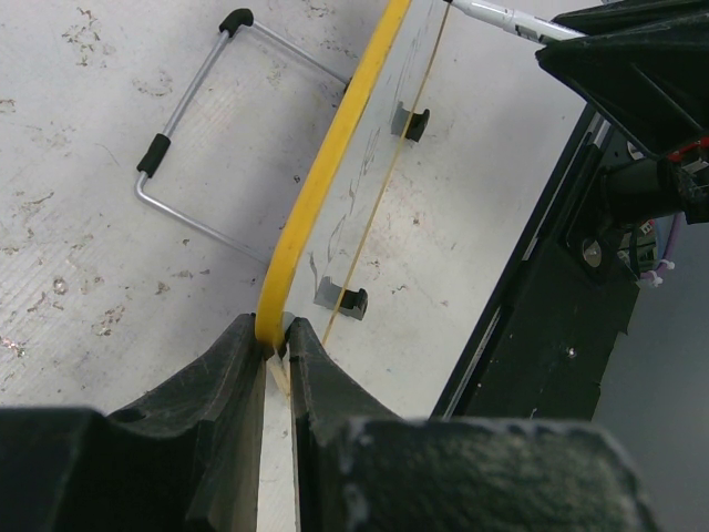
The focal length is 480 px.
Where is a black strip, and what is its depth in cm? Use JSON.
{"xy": [157, 149], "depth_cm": 29.4}
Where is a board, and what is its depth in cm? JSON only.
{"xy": [343, 166], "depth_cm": 12.4}
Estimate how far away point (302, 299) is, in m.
0.141
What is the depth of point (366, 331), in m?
0.349
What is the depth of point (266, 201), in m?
0.325
